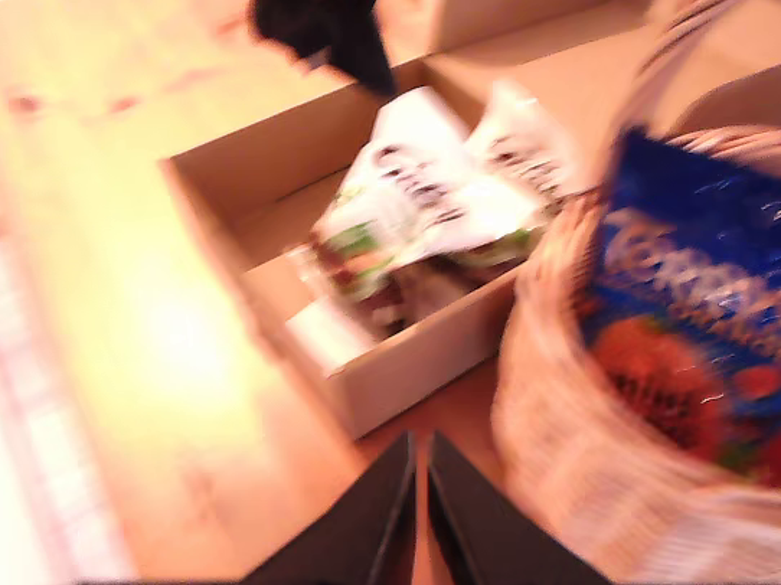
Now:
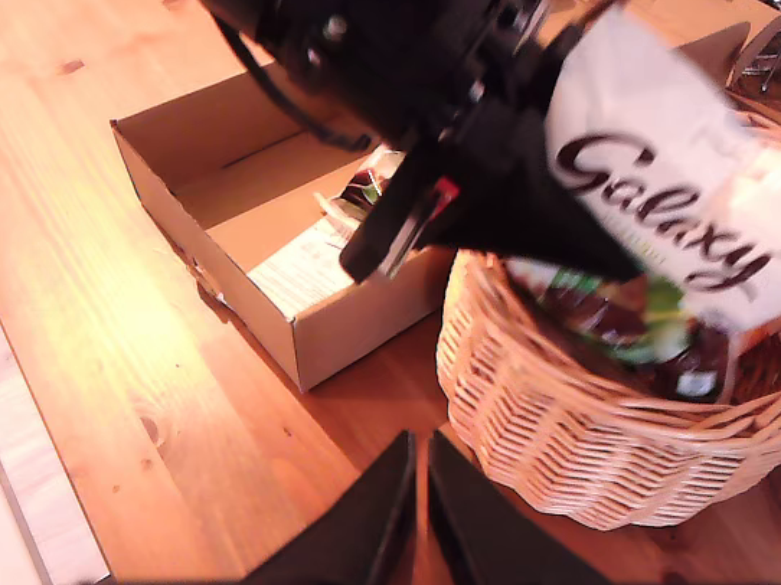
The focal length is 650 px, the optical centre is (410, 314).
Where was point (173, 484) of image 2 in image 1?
[222, 543]
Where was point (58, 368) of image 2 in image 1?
[108, 416]
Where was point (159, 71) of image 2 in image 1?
[210, 106]
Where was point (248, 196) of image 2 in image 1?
[298, 233]
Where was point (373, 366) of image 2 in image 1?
[428, 414]
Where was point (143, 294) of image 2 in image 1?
[193, 338]
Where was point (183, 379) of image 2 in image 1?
[232, 428]
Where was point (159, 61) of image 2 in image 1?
[210, 95]
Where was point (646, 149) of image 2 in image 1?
moved
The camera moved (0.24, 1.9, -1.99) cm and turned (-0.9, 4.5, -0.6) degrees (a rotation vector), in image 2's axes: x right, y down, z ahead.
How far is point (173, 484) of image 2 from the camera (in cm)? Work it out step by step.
Same point in image 1: (222, 543)
Lens distortion: small
With the camera's turn undone = (222, 543) rotated by (0.9, -4.5, 0.6) degrees = (164, 535)
Disparity in y = 535 − 484 = 51 px
Pixels from centre = 535 − 314 = 221 px
Depth = (focal length × move down − pixels from centre × move ahead) ÷ disparity = (650 × 1.9 − 221 × (-1.99)) ÷ 51 = (1235 − (-439.79)) ÷ 51 = 1674.79 ÷ 51 = 32.8 cm
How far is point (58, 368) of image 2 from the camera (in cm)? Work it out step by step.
Same point in image 1: (108, 416)
Lens distortion: small
With the camera's turn undone = (108, 416) rotated by (0.9, -4.5, 0.6) degrees = (43, 406)
Disparity in y = 406 − 368 = 38 px
Pixels from centre = 406 − 314 = 92 px
Depth = (focal length × move down − pixels from centre × move ahead) ÷ disparity = (650 × 1.9 − 92 × (-1.99)) ÷ 38 = (1235 − (-183.08)) ÷ 38 = 1418.08 ÷ 38 = 37.3 cm
